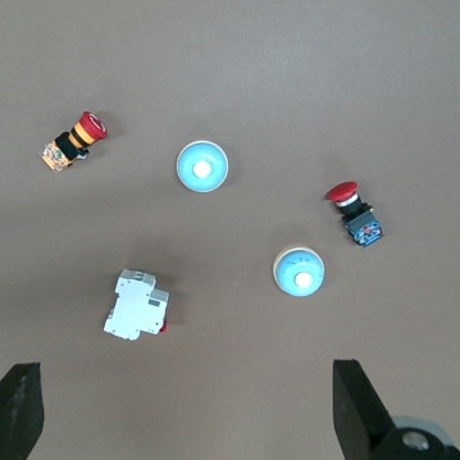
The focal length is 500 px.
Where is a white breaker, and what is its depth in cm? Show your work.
Position in the image: (137, 308)
Edge pixels: (130, 340), (149, 274)
Apparent span = √((149 − 130)² + (340 − 274)²) = 69 px
Physical span ≈ 8.3 cm
Distance = focal length × physical span ÷ apparent span = 500 × 8.3 ÷ 69 = 60.1 cm
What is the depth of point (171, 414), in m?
0.669
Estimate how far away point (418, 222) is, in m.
0.635
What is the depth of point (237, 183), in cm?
62.5
